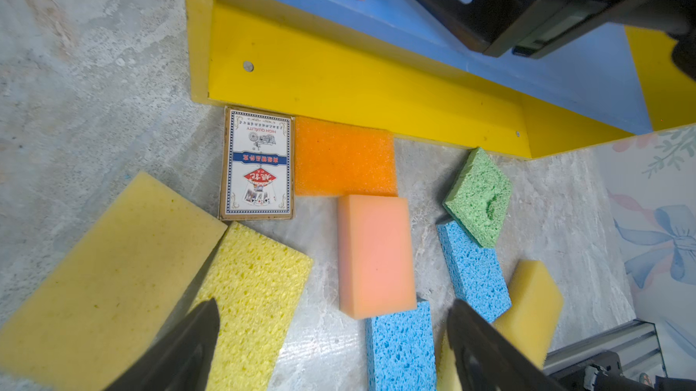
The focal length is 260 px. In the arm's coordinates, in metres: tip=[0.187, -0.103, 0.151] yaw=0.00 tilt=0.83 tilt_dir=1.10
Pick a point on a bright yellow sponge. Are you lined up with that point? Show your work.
Bright yellow sponge: at (256, 280)
Spot straight below the gripper: (259, 273)
Error right in the image ≈ -0.002 m
Error up in the image ≈ -0.004 m
Image right, in the arm's axes = (cos(yaw), sin(yaw)) = (cos(0.00), sin(0.00)) = (1.000, 0.000)
Image up, in the arm's axes = (-sin(yaw), cos(yaw)) = (0.000, 1.000)
Move = error right · image right + error up · image up = -0.002 · (1.000, 0.000) + (-0.004) · (0.000, 1.000) = (-0.002, -0.004) m
Goal = tip + move = (0.187, -0.103) + (-0.002, -0.004) = (0.185, -0.107) m
Length of the move = √((-0.002)² + (-0.004)²) = 0.004 m
Lined up (within 0.02 m)? 0.004 < 0.02, so yes
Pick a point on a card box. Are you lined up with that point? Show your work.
Card box: at (258, 164)
Spot straight below the gripper: (259, 273)
Error right in the image ≈ -0.007 m
Error up in the image ≈ 0.081 m
Image right, in the arm's axes = (cos(yaw), sin(yaw)) = (cos(0.00), sin(0.00)) = (1.000, 0.000)
Image up, in the arm's axes = (-sin(yaw), cos(yaw)) = (0.000, 1.000)
Move = error right · image right + error up · image up = -0.007 · (1.000, 0.000) + 0.081 · (0.000, 1.000) = (-0.007, 0.081) m
Goal = tip + move = (0.187, -0.103) + (-0.007, 0.081) = (0.180, -0.022) m
Length of the move = √((-0.007)² + 0.081²) = 0.081 m
Lined up (within 0.02 m)? 0.081 ≥ 0.02, so no
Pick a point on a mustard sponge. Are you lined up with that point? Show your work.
Mustard sponge: at (100, 272)
Spot straight below the gripper: (259, 273)
Error right in the image ≈ -0.098 m
Error up in the image ≈ 0.007 m
Image right, in the arm's axes = (cos(yaw), sin(yaw)) = (cos(0.00), sin(0.00)) = (1.000, 0.000)
Image up, in the arm's axes = (-sin(yaw), cos(yaw)) = (0.000, 1.000)
Move = error right · image right + error up · image up = -0.098 · (1.000, 0.000) + 0.007 · (0.000, 1.000) = (-0.098, 0.007) m
Goal = tip + move = (0.187, -0.103) + (-0.098, 0.007) = (0.089, -0.096) m
Length of the move = √((-0.098)² + 0.007²) = 0.098 m
Lined up (within 0.02 m)? 0.098 ≥ 0.02, so no
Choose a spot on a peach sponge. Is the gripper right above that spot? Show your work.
Peach sponge: at (376, 252)
Spot straight below the gripper: (259, 273)
Error right in the image ≈ 0.104 m
Error up in the image ≈ 0.012 m
Image right, in the arm's axes = (cos(yaw), sin(yaw)) = (cos(0.00), sin(0.00)) = (1.000, 0.000)
Image up, in the arm's axes = (-sin(yaw), cos(yaw)) = (0.000, 1.000)
Move = error right · image right + error up · image up = 0.104 · (1.000, 0.000) + 0.012 · (0.000, 1.000) = (0.104, 0.012) m
Goal = tip + move = (0.187, -0.103) + (0.104, 0.012) = (0.291, -0.091) m
Length of the move = √(0.104² + 0.012²) = 0.105 m
Lined up (within 0.02 m)? 0.105 ≥ 0.02, so no
